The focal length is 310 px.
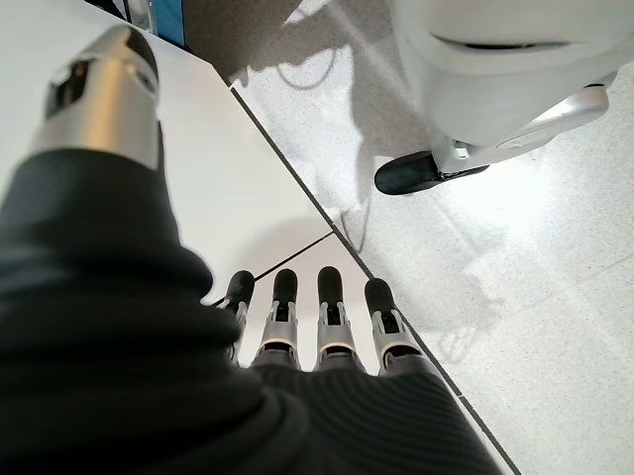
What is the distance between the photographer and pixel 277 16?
0.604 meters

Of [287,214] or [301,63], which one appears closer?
[287,214]

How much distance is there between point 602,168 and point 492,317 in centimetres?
27.4

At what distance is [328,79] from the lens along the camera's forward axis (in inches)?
22.79

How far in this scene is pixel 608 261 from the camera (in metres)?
0.467

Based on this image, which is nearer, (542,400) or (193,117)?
(193,117)

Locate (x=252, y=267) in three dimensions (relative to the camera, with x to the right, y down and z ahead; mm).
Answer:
(-42, 45, 293)

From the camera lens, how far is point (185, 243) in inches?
9.61

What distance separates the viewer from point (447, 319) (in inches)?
22.01

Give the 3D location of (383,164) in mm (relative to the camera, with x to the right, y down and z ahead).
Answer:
(158, -100, 561)

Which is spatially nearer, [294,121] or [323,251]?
[323,251]

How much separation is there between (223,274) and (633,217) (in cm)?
57.6

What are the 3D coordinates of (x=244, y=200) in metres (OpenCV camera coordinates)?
(-0.061, -0.023, 0.360)

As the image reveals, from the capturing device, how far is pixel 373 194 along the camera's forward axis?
57.0 cm

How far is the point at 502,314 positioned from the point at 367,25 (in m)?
0.545

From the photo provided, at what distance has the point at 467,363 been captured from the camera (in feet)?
1.840

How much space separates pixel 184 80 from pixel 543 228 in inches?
22.73

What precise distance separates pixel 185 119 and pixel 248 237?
16.7 centimetres

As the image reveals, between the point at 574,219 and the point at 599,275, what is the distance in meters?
0.091

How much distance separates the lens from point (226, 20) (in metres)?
0.642

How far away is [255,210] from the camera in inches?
14.37
